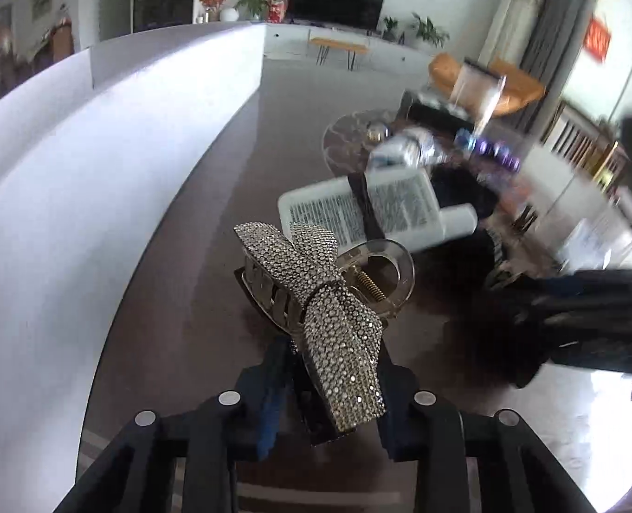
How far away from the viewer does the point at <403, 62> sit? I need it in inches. 86.3
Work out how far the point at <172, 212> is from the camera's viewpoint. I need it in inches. 6.7
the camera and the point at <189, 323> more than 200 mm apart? nope
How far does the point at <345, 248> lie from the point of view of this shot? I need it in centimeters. 14.9
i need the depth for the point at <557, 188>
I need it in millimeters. 340
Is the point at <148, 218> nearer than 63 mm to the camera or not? nope
